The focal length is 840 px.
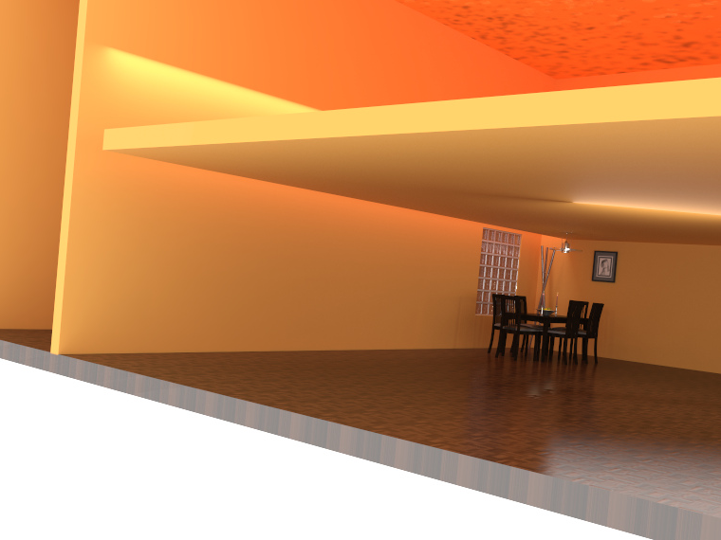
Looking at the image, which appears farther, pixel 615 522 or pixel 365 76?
pixel 365 76

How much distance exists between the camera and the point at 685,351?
37.9 ft

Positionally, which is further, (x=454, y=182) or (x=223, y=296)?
(x=223, y=296)

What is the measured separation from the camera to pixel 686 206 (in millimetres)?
7101

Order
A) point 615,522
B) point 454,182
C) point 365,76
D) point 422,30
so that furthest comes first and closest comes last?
point 422,30, point 365,76, point 454,182, point 615,522

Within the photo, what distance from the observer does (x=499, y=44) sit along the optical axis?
11.5m

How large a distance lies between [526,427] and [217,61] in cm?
477

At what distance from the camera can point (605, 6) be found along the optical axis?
965 cm

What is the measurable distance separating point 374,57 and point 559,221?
2.88m

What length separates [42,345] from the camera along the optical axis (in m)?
7.63

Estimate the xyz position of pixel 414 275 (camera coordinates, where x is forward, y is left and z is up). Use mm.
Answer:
(10728, -684, -68)

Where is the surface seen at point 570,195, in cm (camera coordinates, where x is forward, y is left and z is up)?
(709, -177, 63)

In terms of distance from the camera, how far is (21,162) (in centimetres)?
883

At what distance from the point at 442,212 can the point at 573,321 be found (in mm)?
2274

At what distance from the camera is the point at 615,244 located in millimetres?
12326

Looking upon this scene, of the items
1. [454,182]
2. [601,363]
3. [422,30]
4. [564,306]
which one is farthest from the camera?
[564,306]

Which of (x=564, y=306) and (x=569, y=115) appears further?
(x=564, y=306)

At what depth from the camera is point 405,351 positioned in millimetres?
10428

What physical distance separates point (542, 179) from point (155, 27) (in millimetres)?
3784

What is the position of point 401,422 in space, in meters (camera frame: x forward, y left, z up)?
(5.22, -0.26, -0.95)

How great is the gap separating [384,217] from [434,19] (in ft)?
8.71

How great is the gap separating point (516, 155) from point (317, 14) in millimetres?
4637

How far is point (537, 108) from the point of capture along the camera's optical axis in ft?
13.9
